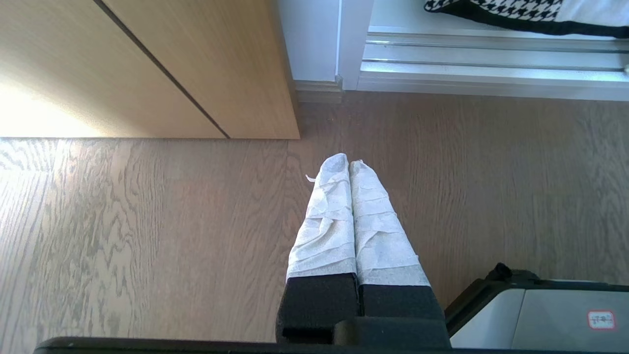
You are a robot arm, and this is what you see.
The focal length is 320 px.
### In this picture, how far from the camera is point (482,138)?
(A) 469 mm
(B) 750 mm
B

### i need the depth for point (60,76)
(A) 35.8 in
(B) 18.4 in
B

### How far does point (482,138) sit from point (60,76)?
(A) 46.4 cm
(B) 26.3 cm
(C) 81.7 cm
C

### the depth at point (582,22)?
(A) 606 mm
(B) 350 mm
A

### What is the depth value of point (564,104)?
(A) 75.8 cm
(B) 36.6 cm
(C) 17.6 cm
A

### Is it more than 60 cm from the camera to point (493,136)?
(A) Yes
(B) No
A

